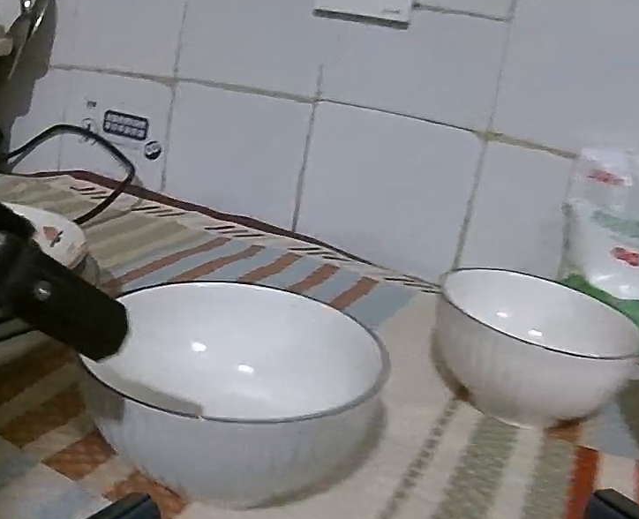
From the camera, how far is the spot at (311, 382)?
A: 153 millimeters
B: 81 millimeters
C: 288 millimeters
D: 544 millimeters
C

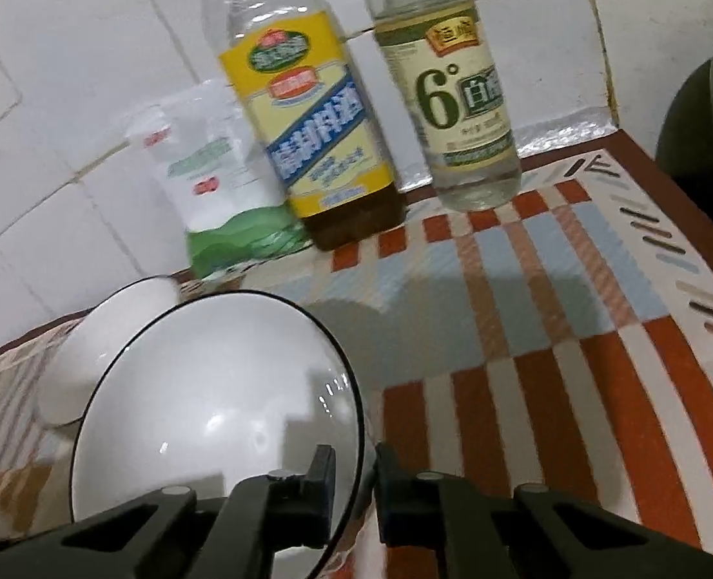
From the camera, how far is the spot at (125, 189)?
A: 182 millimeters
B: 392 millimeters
B

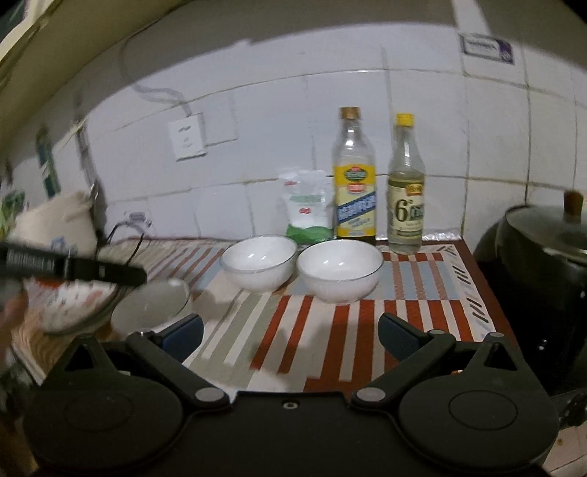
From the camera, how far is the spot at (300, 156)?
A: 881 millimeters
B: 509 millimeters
B

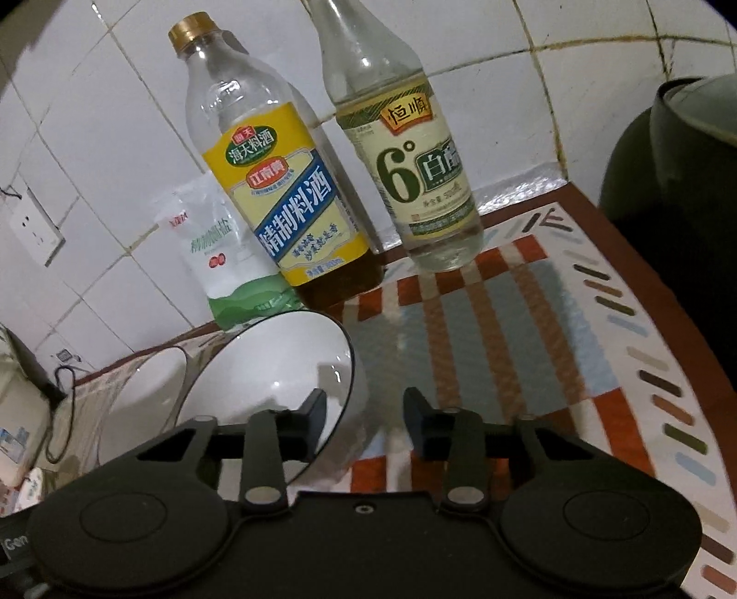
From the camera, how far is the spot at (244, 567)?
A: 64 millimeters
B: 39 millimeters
B

